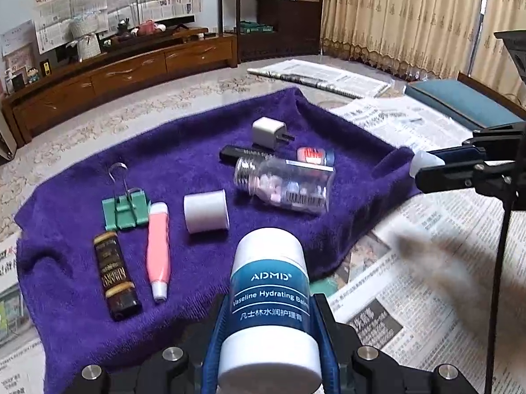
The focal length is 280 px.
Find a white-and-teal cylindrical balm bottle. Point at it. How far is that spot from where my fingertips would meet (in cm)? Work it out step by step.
Where the fingertips would meet: pixel (268, 304), depth: about 13.1 cm
White-and-teal cylindrical balm bottle: pixel (269, 362), depth: about 7.8 cm
Forward = object depth - fingertip depth = 7.8 - 13.1 = -5.3 cm
Right of the fingertips: about 0.0 cm
Down from the fingertips: about 0.5 cm
Total distance = sqrt(forward^2 + right^2 + down^2) = sqrt((-5.3)^2 + 0.0^2 + 0.5^2) = 5.3 cm
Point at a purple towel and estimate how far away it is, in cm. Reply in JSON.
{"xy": [172, 160], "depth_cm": 27.7}
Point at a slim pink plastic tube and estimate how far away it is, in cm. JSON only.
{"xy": [157, 251], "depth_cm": 18.3}
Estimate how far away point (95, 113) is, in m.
1.423
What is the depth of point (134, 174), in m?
0.257
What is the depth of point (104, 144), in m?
0.324
